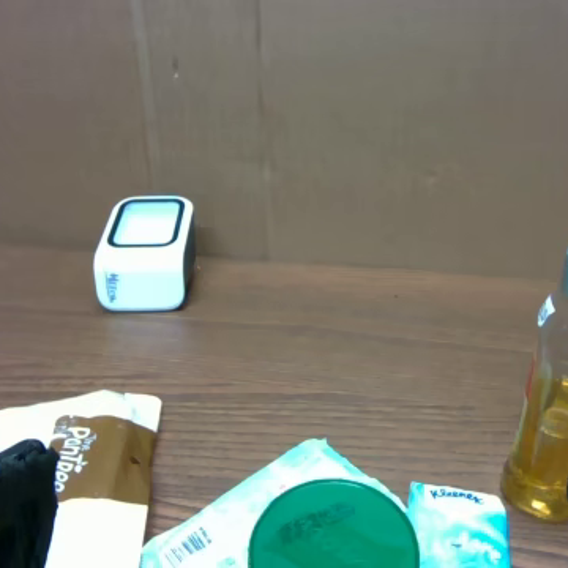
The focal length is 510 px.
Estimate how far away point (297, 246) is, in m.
0.644
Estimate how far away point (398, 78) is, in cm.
54.2
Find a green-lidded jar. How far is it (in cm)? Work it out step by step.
Pixel: (332, 526)
Endpoints: (256, 523), (411, 523)
Size in pixels = 411 - 256 = 155 px
Real size ~ 5.7 cm
Distance = focal length * real size / size in pixels = 510 * 5.7 / 155 = 18.8 cm
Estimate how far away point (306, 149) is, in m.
0.590
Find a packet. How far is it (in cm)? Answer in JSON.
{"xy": [458, 518], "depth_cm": 27.0}
